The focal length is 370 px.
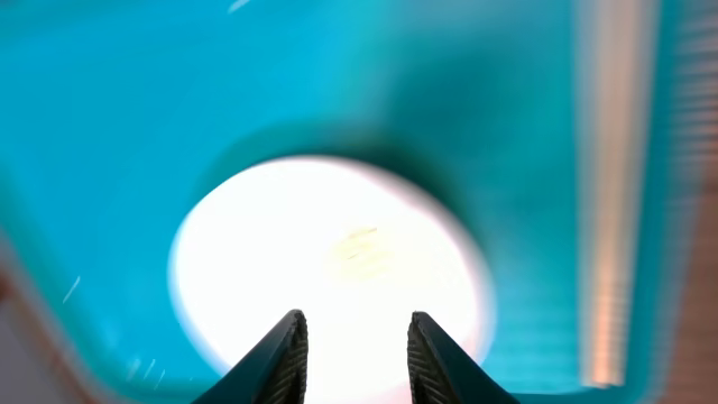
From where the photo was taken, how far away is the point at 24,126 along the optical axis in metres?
0.24

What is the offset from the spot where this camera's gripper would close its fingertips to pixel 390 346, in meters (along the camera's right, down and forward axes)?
(0.020, 0.048, 0.112)

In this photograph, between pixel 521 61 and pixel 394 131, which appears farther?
pixel 394 131

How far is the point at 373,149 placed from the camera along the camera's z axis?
193 millimetres

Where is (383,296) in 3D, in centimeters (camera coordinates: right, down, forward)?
(1.5, 5.2, 19.8)

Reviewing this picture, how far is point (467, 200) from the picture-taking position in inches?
7.61

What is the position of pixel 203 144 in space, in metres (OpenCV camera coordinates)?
(-0.090, -0.033, 0.214)

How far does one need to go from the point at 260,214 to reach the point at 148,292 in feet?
0.47

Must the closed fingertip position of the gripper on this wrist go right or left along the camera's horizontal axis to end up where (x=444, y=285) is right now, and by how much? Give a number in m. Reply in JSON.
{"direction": "right", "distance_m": 0.047}

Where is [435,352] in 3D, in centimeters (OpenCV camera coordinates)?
(1.6, 3.0, 7.1)

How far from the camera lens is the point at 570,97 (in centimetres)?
16.5

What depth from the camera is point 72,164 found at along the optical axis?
0.24 m

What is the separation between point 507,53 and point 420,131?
5.2 centimetres

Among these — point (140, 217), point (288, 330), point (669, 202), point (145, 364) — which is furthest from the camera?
point (145, 364)

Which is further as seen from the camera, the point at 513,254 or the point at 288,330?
the point at 513,254

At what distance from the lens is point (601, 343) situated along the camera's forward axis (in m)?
0.21

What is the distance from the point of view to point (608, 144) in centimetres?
16.7

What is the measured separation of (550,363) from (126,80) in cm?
30.3

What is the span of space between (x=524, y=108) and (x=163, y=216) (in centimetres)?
22.6

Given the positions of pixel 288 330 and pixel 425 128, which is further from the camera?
pixel 425 128

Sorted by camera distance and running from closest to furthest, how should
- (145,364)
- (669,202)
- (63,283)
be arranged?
(669,202) < (63,283) < (145,364)

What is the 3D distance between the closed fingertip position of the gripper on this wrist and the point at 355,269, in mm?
101

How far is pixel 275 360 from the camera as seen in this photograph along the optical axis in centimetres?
6.9

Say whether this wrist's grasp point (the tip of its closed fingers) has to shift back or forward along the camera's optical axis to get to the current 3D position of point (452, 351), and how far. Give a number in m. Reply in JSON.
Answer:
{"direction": "back", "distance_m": 0.023}

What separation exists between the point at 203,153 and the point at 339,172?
3.43 inches

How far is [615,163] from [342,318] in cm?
15.9

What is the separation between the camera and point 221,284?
0.22m
